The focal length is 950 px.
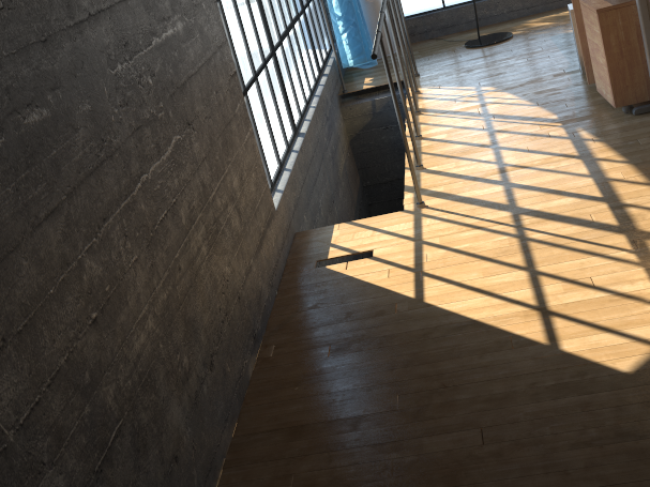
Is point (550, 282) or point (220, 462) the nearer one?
point (220, 462)

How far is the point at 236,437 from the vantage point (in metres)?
2.95

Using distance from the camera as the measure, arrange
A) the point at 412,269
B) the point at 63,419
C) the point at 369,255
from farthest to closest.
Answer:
the point at 369,255, the point at 412,269, the point at 63,419

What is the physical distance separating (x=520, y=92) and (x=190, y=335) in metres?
3.58

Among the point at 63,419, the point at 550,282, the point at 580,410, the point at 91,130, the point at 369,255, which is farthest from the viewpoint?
the point at 369,255

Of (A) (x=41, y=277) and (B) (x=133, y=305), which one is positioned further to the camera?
(B) (x=133, y=305)

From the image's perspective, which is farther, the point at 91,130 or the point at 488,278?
the point at 488,278

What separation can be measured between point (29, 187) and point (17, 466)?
55cm

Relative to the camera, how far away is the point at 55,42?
217cm

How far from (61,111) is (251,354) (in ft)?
4.65

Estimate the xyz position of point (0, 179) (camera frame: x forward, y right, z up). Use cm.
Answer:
(181, -63, 12)

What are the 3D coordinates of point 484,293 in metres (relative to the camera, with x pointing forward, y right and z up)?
(3.41, 0.56, -0.17)

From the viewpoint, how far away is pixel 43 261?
1935mm

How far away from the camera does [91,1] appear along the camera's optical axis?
8.02 ft

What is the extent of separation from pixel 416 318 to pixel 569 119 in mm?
2115

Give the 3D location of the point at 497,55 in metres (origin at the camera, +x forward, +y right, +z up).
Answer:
(6.84, 1.26, 1.37)

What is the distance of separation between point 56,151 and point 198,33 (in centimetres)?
149

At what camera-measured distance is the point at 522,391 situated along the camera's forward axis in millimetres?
2794

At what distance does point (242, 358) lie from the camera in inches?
127

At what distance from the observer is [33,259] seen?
190 cm

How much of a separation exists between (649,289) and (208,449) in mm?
1498

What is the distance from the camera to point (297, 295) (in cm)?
379

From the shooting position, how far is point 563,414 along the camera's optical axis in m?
2.64
